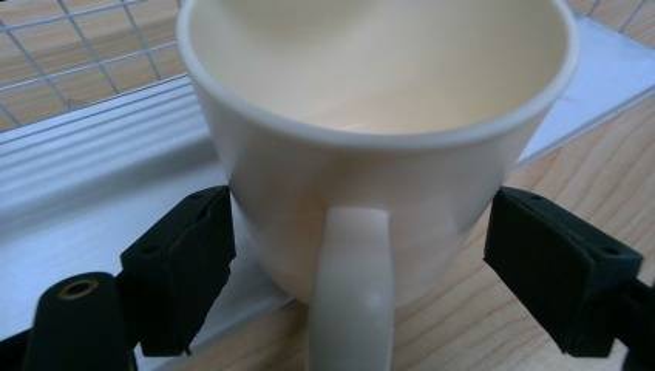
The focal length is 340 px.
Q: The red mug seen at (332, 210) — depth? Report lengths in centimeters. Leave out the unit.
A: Not in the image
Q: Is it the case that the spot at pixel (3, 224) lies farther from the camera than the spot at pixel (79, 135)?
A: Nope
